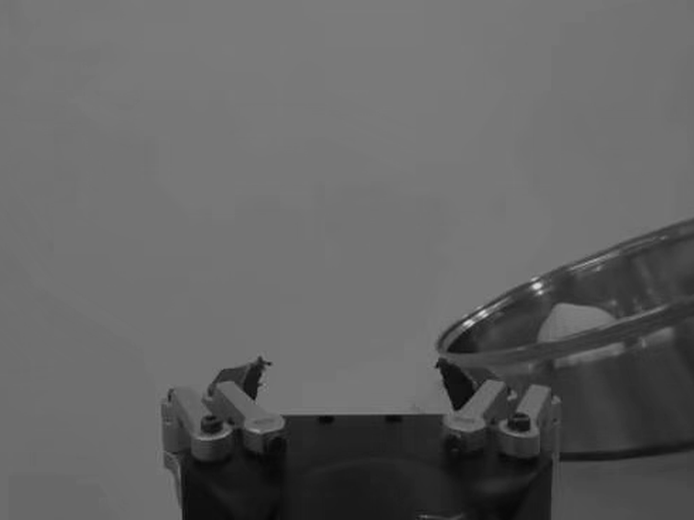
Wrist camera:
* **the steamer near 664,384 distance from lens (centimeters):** 25.0
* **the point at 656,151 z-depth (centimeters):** 79.0
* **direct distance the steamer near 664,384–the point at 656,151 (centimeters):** 68.6
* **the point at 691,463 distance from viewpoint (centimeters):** 25.0
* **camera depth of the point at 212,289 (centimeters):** 65.5
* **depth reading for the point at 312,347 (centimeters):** 67.0
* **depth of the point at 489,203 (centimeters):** 73.0
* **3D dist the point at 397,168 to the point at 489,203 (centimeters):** 15.4
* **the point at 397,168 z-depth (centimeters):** 71.2
